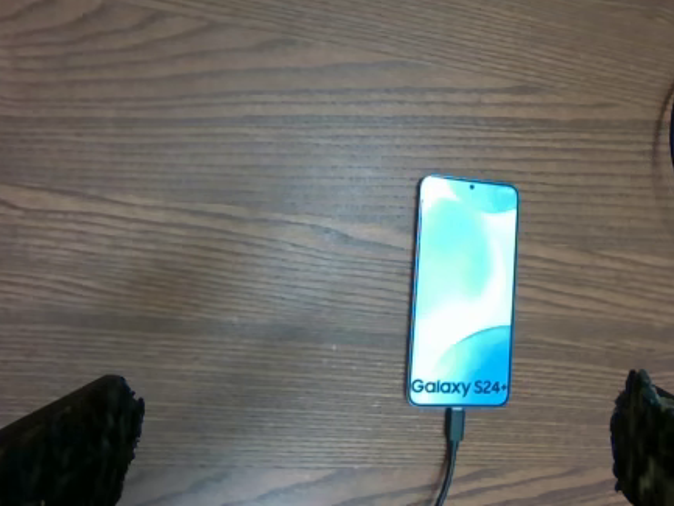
- forward gripper travel left to the phone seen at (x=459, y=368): 19.8 cm.
